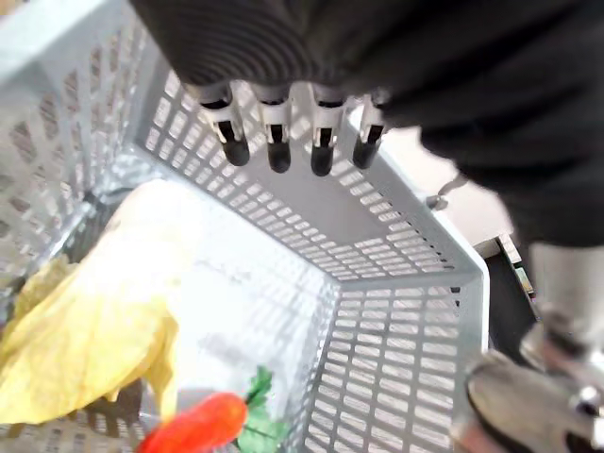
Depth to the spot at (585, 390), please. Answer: Around 13.0 cm.
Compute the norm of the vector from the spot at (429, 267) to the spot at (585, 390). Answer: Around 20.0 cm.
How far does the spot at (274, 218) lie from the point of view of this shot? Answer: Around 33.2 cm.
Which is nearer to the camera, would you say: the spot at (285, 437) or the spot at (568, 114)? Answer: The spot at (568, 114).
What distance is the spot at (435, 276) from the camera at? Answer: Around 33.5 cm.
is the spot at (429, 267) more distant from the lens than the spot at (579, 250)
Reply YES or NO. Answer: YES.
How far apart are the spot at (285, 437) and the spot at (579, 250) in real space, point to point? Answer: Around 33.9 cm.
